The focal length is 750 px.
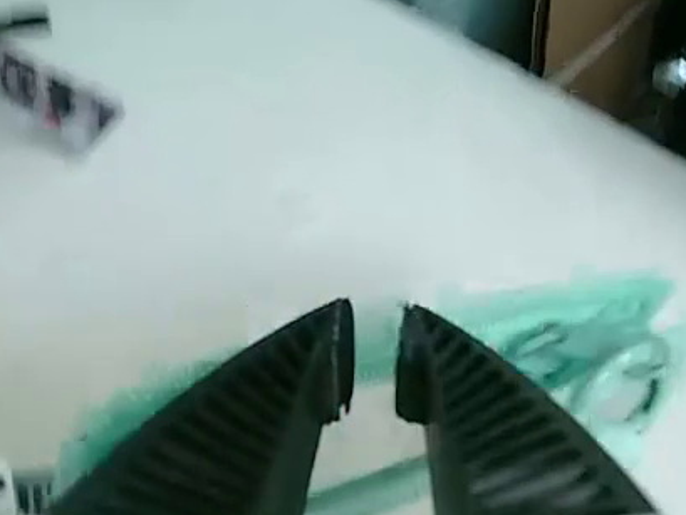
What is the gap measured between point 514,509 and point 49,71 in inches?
19.37

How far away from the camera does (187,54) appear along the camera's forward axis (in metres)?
0.559

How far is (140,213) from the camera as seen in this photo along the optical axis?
17.85 inches

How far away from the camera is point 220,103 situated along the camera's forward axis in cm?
52.3

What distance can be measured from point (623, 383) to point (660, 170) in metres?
0.173

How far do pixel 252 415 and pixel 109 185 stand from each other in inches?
15.32

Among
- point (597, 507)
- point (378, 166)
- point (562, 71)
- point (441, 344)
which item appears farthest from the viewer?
point (562, 71)

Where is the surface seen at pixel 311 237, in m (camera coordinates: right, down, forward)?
(-0.019, -0.012, 0.443)

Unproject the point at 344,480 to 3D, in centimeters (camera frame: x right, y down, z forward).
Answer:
(0.1, 10.0, 34.9)

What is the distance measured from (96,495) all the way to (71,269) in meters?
0.357

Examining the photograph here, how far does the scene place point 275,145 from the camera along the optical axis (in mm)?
494

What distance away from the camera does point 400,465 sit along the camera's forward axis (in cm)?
35.2

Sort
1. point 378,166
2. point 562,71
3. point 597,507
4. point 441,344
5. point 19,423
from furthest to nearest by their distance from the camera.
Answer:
1. point 562,71
2. point 378,166
3. point 19,423
4. point 441,344
5. point 597,507

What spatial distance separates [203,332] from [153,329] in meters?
0.026

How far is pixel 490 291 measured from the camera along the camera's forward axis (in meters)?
0.419

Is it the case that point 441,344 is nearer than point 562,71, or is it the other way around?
point 441,344

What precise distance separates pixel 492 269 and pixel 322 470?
150 mm

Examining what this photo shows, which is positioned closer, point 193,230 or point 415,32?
point 193,230

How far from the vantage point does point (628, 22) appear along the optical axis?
1.401 metres

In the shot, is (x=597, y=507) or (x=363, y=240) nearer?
(x=597, y=507)

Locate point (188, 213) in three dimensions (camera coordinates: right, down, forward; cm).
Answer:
(-9.1, -2.6, 45.4)

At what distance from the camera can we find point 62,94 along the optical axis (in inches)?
19.68

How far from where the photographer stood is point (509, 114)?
1.705ft
